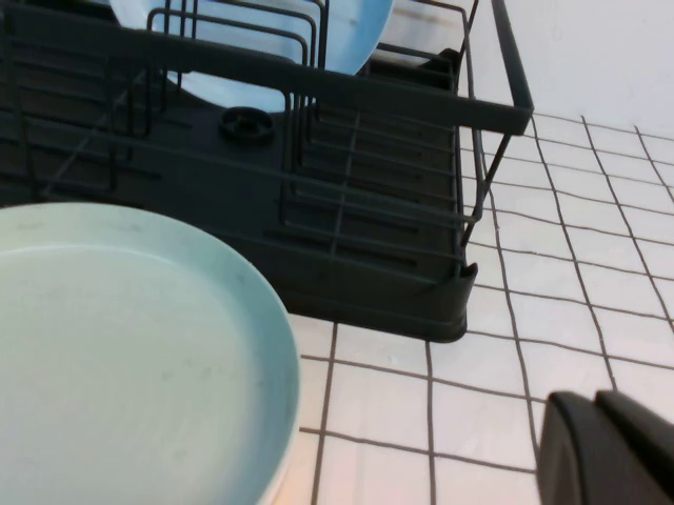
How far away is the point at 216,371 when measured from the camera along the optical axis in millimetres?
257

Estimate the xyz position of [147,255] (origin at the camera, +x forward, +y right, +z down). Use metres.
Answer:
(0.290, -0.082, -0.002)

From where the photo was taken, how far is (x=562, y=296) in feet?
1.13

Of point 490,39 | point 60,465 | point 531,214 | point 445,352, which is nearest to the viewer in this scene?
point 60,465

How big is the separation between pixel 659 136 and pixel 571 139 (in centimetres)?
8.4

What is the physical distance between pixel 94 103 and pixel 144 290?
18.2 centimetres

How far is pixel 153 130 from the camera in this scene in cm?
39.9

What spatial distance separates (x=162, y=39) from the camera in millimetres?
247

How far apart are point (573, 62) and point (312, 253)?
1.005 feet

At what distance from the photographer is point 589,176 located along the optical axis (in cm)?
43.8

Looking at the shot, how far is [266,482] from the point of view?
0.21m

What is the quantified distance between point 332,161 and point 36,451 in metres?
0.24

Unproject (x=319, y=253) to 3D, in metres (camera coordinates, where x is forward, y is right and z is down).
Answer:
(0.317, -0.004, -0.003)

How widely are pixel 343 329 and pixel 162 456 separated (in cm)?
10.3

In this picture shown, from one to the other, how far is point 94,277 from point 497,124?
183 millimetres

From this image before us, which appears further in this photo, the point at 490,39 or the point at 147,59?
the point at 490,39

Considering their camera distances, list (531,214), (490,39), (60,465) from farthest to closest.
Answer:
(490,39)
(531,214)
(60,465)

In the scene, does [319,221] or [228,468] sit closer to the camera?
[228,468]

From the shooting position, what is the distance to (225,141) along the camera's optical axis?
40.2 cm

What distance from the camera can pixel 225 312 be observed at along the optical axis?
27.5cm

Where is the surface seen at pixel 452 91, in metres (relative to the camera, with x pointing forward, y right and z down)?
(0.496, 0.096, -0.131)

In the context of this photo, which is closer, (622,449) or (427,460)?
(622,449)

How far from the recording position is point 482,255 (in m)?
0.36
